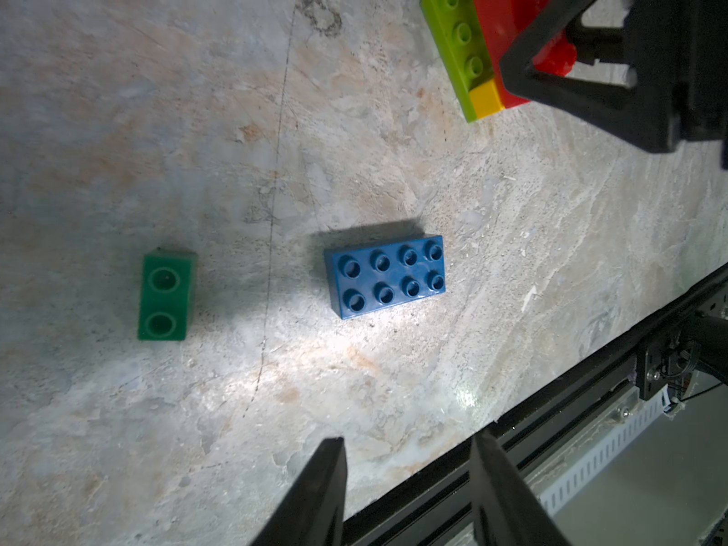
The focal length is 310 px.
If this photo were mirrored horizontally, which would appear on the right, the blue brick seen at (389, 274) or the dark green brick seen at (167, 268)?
The dark green brick.
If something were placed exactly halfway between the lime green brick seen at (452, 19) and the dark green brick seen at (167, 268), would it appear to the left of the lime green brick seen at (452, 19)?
Yes.
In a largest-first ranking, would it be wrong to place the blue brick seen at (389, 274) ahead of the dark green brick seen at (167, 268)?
No.
